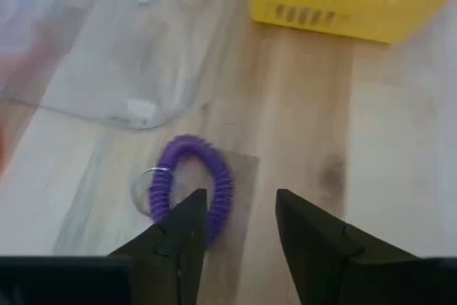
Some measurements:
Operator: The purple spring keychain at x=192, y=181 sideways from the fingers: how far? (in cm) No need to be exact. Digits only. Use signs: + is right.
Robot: -2
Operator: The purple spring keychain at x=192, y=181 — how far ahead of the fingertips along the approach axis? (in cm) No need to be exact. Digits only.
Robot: 3
